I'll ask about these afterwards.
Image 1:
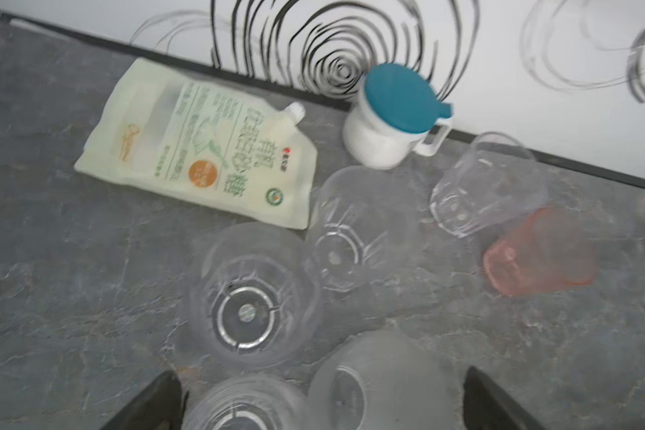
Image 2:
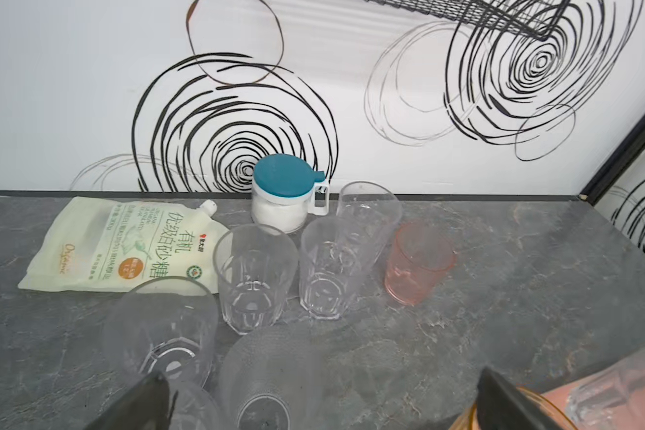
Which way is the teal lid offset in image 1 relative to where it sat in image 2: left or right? right
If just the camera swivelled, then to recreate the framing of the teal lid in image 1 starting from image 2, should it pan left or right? left
